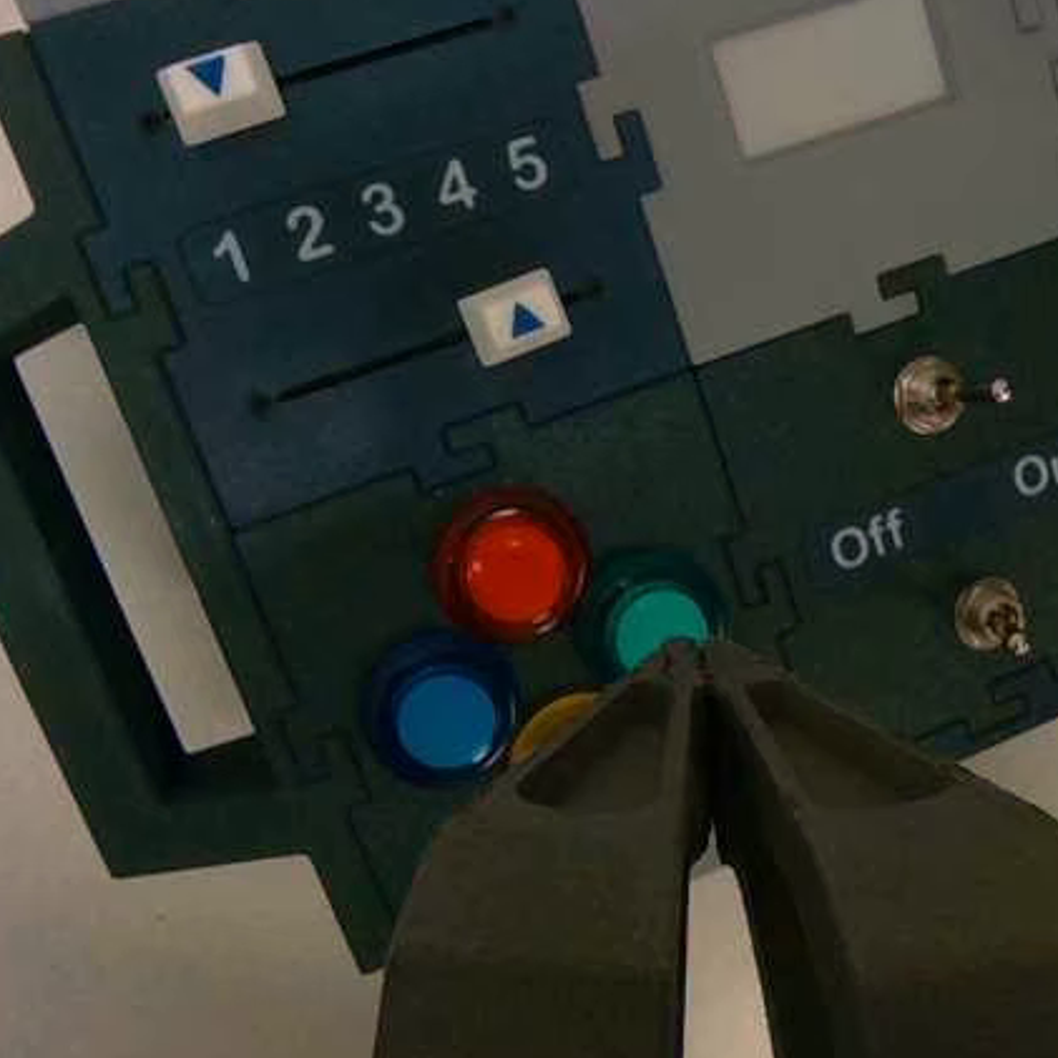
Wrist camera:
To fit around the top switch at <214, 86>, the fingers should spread 2.0 cm.
